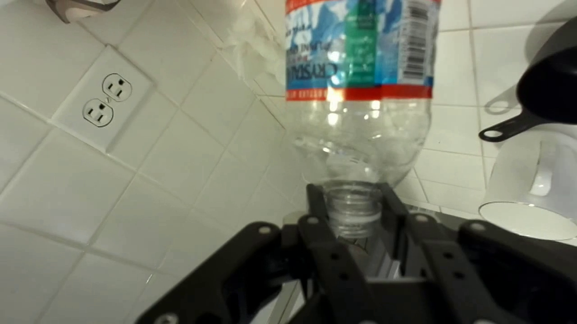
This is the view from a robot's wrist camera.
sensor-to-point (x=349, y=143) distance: 136 mm.
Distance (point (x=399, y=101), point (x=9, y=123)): 397 mm.
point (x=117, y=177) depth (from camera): 437 mm.
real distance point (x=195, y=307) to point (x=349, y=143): 84 mm.
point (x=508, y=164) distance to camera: 352 mm.
